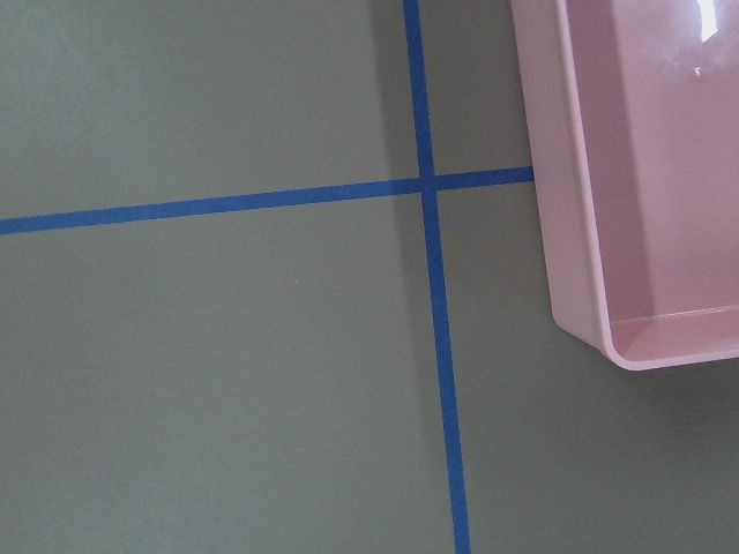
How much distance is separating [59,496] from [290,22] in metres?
0.346

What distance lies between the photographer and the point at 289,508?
348 millimetres

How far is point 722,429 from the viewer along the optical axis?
0.344 metres

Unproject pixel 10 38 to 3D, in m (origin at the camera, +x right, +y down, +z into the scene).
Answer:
(-0.238, -0.160, 0.353)

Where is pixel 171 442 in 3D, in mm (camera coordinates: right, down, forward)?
(-129, 106, 350)

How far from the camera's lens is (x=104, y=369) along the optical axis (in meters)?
0.351

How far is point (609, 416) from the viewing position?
0.345 metres

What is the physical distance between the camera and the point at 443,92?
0.348 m

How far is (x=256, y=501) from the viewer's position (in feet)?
1.144

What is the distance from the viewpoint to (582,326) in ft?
0.903

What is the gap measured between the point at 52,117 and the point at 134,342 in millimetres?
158

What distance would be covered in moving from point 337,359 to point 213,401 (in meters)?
0.086

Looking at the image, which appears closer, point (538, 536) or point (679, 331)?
point (679, 331)

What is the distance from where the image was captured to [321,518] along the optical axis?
348 millimetres

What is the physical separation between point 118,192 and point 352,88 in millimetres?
168

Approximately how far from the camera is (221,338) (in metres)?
0.350

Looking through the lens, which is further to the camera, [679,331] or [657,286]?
[657,286]

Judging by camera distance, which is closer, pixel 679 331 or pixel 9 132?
pixel 679 331

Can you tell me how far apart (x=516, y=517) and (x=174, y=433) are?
228mm

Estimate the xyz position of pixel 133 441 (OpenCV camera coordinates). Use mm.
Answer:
(-155, 105, 350)

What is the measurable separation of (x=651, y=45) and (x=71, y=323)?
41.5 centimetres
